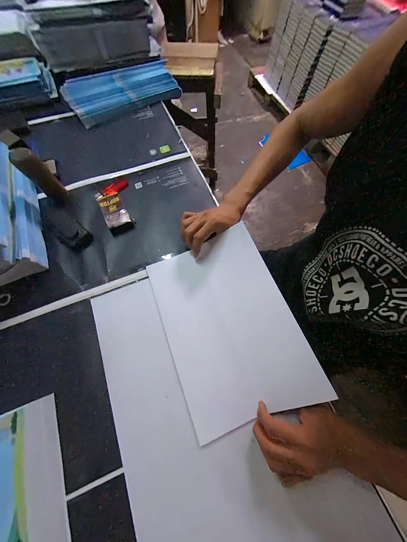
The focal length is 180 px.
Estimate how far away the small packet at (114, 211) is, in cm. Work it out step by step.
Opposite edges: (99, 193), (113, 228)
True size ≈ 8.4 cm
Size in pixels = √((113 - 99)² + (228 - 193)²) = 38 px
Distance = focal length · true size / size in pixels = 180 · 8.4 / 38 = 39.8 cm
